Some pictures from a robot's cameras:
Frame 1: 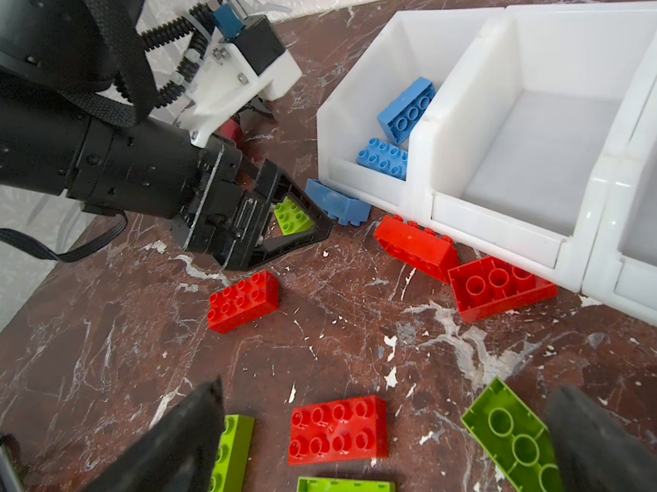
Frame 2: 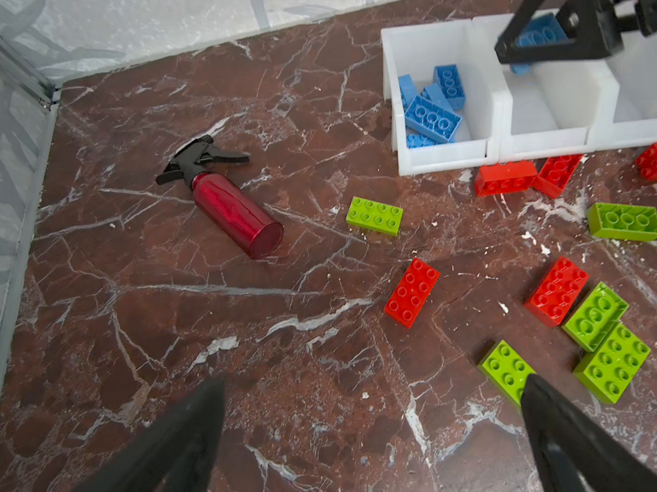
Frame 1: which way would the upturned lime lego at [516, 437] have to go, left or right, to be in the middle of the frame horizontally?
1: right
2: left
2
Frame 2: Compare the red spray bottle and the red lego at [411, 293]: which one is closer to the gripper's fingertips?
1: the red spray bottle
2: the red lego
2
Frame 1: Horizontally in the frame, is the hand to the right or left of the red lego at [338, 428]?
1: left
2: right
2
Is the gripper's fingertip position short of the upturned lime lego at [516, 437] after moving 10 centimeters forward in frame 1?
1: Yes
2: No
2
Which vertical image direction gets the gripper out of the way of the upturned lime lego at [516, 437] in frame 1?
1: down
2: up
2
